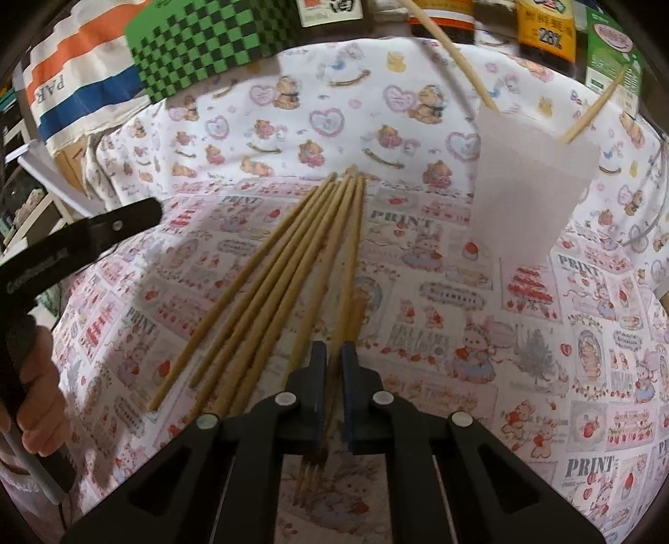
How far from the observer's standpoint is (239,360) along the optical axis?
0.455 ft

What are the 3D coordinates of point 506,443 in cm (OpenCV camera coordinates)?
(8.9, 8.3, 9.0)

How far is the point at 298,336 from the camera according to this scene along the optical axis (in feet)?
0.485

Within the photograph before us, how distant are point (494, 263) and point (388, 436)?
0.153m

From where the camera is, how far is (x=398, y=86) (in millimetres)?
160

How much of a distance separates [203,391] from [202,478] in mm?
99

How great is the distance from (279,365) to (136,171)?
0.463m

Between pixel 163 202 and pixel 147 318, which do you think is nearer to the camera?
pixel 147 318

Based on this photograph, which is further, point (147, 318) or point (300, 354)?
point (147, 318)

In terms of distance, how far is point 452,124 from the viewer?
0.566 feet

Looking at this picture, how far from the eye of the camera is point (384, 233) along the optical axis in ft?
0.638

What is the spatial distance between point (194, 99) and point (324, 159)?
178 mm

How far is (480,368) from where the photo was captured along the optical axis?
0.119 meters

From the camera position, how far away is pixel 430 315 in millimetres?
145

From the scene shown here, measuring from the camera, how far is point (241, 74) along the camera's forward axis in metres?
0.178

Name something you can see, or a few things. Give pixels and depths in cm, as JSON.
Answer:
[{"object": "wooden fork", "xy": [312, 477], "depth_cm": 9.7}, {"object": "frosted plastic cup", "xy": [527, 201], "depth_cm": 11.9}, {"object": "printed cloth", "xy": [481, 318], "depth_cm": 13.8}]

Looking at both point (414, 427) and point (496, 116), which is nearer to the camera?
point (414, 427)

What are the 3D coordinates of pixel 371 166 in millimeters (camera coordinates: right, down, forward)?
(39, -117, 237)
